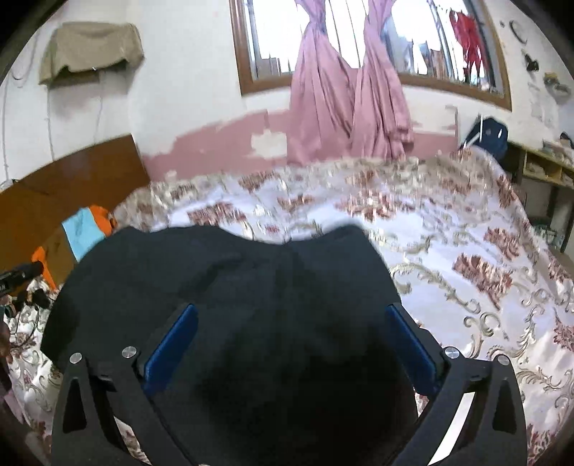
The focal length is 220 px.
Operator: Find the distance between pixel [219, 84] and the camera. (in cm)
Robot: 102.6 cm.
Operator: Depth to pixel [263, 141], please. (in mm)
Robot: Estimated at 1183 mm.
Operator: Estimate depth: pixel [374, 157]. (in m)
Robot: Pixel [374, 157] sits about 1.052 m away.
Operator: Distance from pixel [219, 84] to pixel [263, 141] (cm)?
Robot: approx 46.9 cm
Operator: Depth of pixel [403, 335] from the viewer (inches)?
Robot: 3.3 in.
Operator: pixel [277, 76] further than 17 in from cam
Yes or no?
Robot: Yes.
